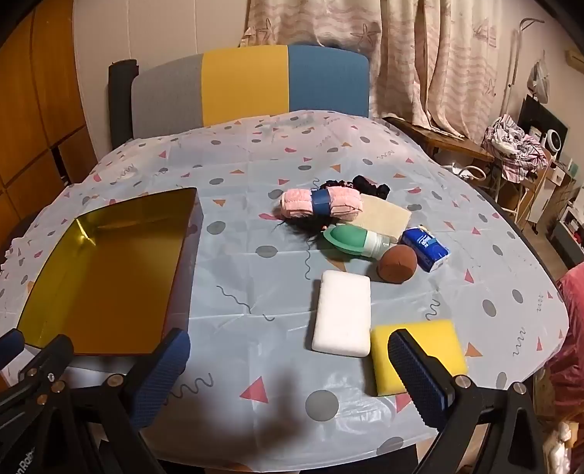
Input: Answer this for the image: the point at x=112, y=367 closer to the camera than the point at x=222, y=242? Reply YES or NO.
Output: YES
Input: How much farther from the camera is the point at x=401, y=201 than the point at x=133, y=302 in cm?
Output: 20.1 cm
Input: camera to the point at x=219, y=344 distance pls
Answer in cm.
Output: 21.4 cm
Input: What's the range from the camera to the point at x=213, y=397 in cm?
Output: 17.1 cm
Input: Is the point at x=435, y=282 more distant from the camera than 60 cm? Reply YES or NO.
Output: NO
